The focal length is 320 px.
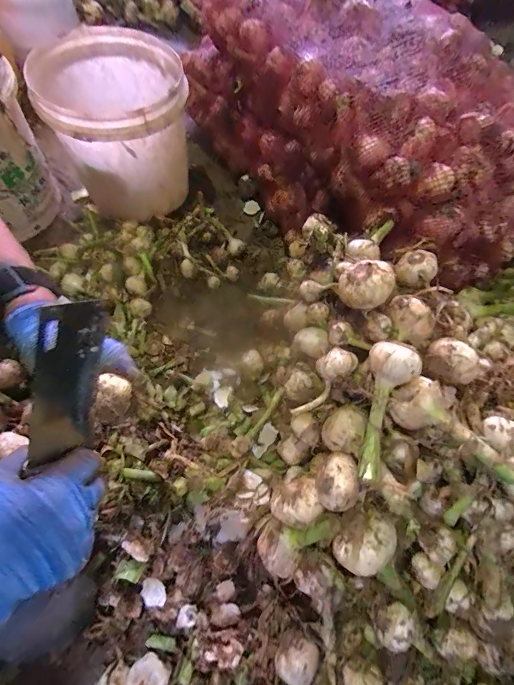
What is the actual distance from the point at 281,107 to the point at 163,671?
80.7 cm

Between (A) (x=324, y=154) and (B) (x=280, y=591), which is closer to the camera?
(B) (x=280, y=591)

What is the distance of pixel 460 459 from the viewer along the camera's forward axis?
35.4cm

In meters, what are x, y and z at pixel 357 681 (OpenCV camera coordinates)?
(0.112, 0.376, 0.360)

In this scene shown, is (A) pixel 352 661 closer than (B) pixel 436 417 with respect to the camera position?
No

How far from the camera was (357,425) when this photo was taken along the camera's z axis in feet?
1.226

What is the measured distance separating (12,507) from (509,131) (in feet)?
2.225

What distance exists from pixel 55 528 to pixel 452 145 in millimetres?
591

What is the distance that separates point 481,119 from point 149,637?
787mm

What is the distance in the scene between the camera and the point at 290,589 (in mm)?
430

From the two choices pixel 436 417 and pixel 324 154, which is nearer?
pixel 436 417

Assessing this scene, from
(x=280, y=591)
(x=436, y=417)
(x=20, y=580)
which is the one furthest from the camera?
(x=280, y=591)

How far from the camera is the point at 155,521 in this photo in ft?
1.431

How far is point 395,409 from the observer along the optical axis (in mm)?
343

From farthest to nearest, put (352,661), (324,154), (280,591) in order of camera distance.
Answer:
(324,154) > (280,591) > (352,661)

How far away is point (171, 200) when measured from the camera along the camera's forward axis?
0.663 m

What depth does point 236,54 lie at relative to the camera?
1.948ft

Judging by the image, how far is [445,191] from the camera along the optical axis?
41.5cm

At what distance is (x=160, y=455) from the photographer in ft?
1.525

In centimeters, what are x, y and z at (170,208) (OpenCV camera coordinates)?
(-17.8, -27.7, 66.9)

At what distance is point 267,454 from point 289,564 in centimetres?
14.5

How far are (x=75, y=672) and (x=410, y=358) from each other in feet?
1.765

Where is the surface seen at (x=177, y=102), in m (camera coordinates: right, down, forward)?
(-0.135, -0.407, 0.551)
